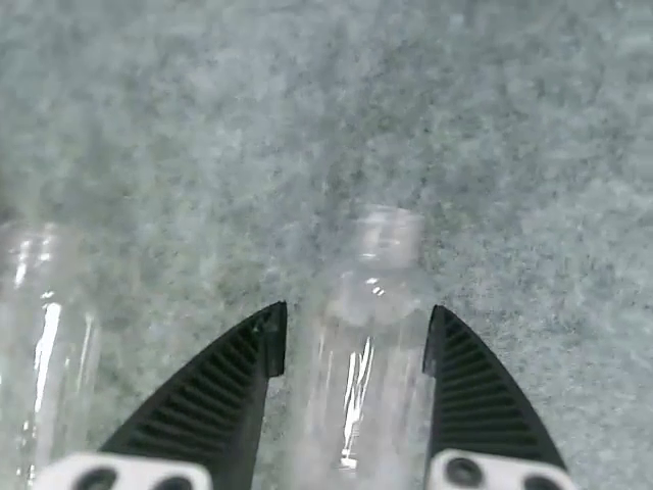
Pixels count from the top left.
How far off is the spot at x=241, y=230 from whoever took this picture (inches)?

6.1 in

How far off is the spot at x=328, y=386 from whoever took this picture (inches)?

6.7 in

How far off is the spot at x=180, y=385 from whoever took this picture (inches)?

3.8 in

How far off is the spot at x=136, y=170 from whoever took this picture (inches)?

5.9 in

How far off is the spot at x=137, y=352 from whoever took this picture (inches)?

6.6 in

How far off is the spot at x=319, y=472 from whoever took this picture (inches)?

7.1 in

